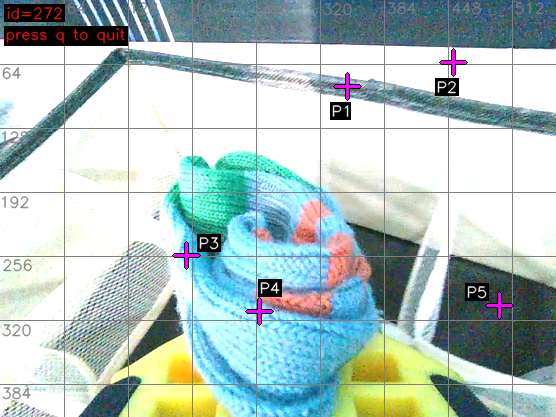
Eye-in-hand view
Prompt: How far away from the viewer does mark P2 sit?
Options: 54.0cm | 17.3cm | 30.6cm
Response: 30.6cm

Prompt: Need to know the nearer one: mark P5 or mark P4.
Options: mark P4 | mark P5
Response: mark P4

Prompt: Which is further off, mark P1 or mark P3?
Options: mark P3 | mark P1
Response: mark P1

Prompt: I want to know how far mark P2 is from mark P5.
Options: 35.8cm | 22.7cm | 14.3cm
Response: 22.7cm

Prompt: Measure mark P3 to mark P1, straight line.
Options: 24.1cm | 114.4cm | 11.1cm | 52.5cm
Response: 11.1cm

